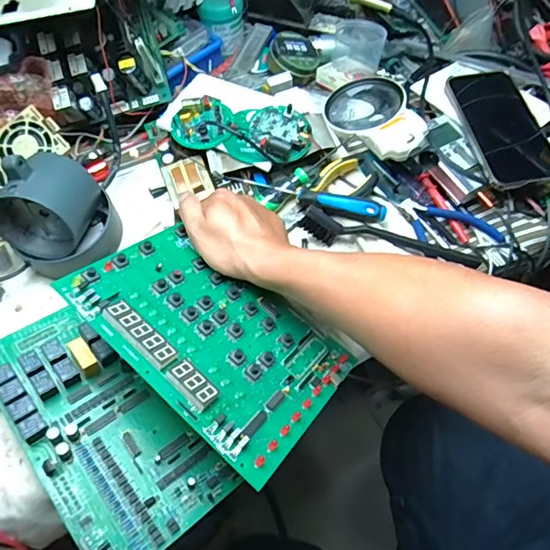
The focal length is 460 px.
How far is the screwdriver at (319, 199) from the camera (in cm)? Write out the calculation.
Edges: (225, 179), (386, 212)
Real size parallel to the image plane ≈ 17.2 cm
Size in the image = √((386 − 225)² + (212 − 179)²) = 164 px
Distance = focal length × real size ÷ size in the image = 460 × 17.2 ÷ 164 = 48.2 cm
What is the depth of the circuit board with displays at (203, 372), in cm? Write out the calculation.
Edges: (63, 276), (271, 478)
Real size parallel to the image plane ≈ 24.2 cm
Size in the image = √((271 − 63)² + (478 − 276)²) = 290 px
Distance = focal length × real size ÷ size in the image = 460 × 24.2 ÷ 290 = 38.4 cm
